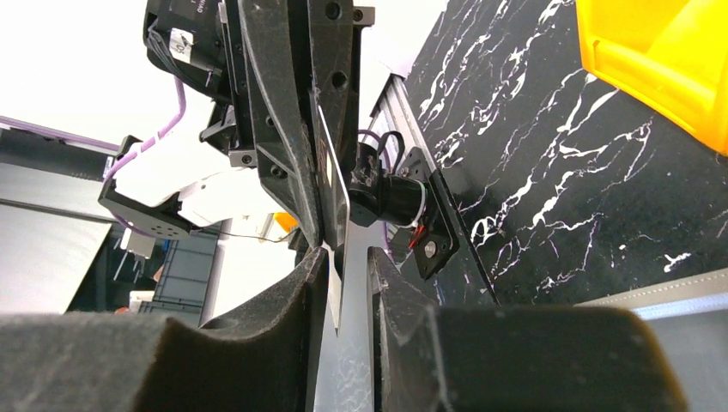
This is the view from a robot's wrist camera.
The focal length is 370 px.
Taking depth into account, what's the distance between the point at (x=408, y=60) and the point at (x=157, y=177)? 0.464 m
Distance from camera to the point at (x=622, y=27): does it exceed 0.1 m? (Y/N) Y
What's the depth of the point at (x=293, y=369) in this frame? 0.080 m
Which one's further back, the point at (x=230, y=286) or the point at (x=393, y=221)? The point at (x=230, y=286)
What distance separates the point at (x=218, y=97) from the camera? 0.296 m
